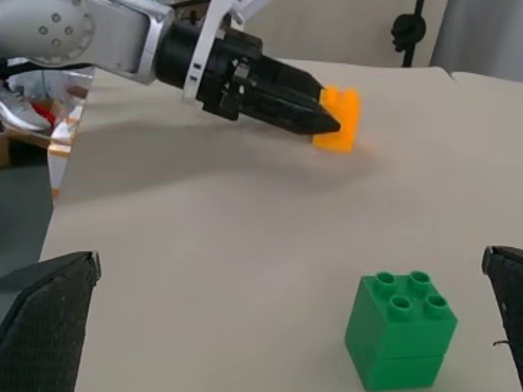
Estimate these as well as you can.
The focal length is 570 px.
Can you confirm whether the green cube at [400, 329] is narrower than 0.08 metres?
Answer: Yes
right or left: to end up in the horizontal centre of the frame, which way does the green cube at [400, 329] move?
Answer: Left
